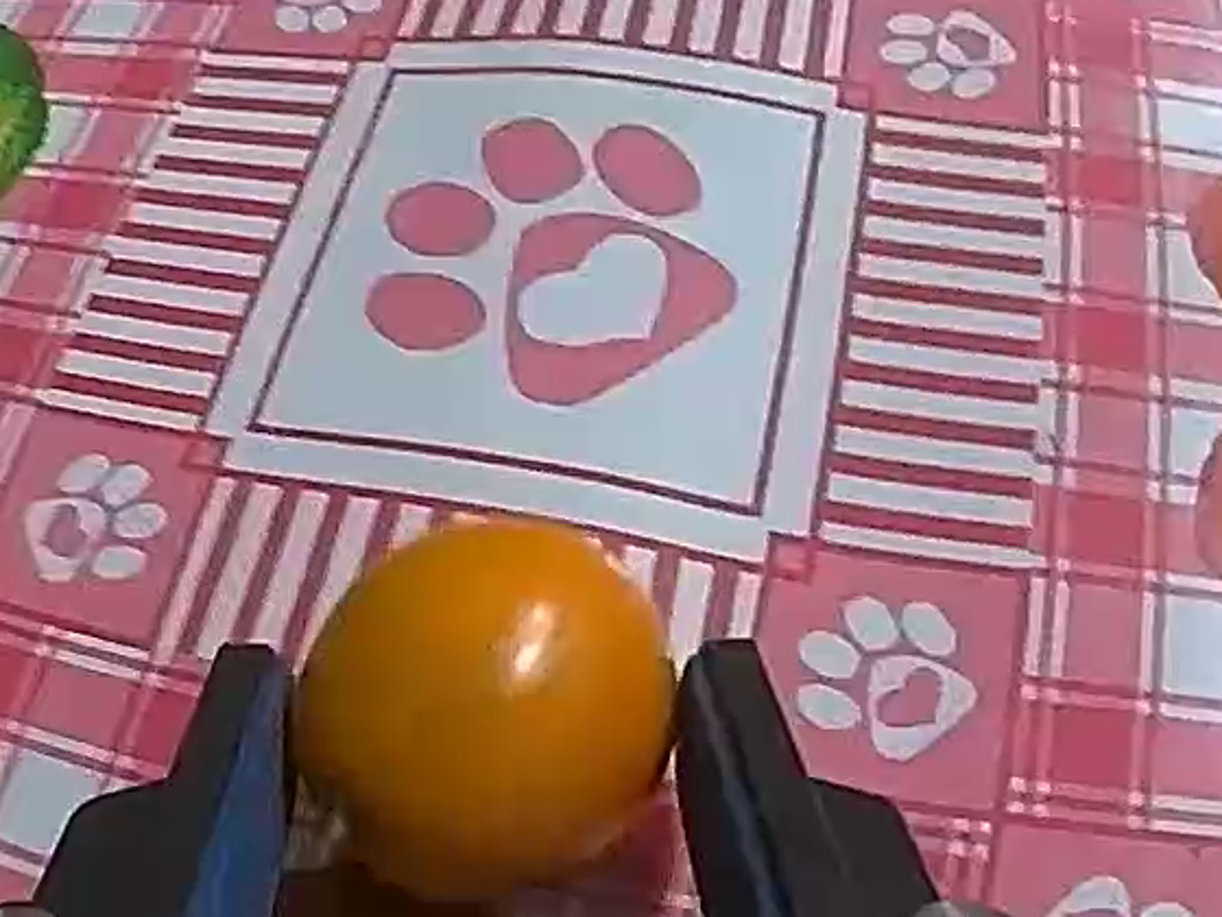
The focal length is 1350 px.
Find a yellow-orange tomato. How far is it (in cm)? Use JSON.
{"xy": [483, 701], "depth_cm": 10.8}
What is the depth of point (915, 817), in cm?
12.9
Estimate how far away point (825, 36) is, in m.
0.189
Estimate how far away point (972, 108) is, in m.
0.178
